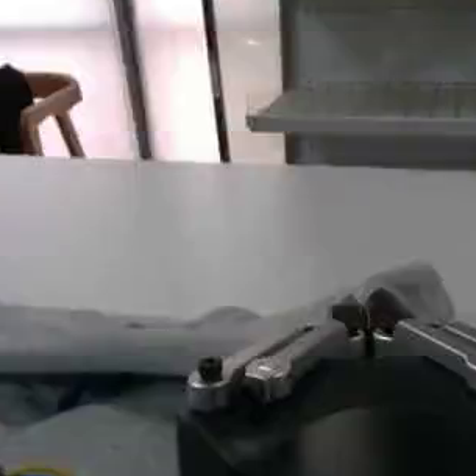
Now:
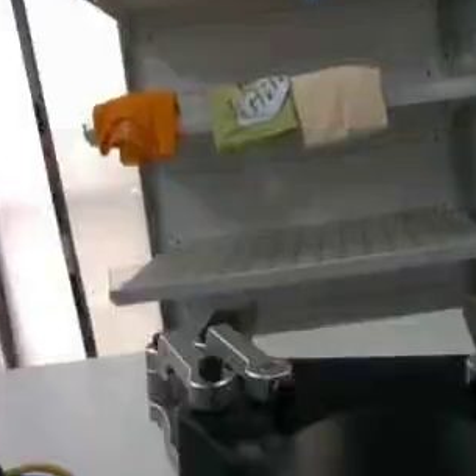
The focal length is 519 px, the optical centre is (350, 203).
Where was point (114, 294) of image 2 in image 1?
[250, 119]
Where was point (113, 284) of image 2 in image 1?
[249, 110]
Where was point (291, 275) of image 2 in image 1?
[425, 128]
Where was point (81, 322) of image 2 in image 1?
[220, 141]
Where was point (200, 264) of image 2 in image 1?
[332, 104]
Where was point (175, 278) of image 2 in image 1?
[307, 113]
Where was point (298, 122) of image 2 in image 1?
out of view
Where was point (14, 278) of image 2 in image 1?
[154, 96]
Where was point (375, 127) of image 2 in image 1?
out of view
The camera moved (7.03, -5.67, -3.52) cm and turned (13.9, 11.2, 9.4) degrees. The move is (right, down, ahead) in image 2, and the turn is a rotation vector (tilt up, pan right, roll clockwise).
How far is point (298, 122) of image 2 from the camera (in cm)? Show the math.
In image 1: out of view, so can't triangulate
Depth by eye ≈ 112.7 cm
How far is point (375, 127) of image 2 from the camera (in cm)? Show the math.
In image 1: out of view, so can't triangulate
Depth by eye ≈ 113.7 cm
